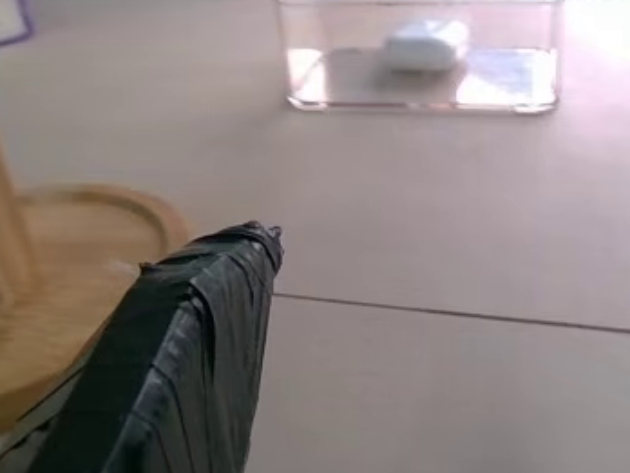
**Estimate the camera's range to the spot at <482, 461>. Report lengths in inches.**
6.8

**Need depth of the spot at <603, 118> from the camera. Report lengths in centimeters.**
35.8

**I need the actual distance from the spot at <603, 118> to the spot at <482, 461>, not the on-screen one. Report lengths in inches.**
9.7

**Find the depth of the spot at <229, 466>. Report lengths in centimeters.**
8.1

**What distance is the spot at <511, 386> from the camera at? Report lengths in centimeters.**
19.3

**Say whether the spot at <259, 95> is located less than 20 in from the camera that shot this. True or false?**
True

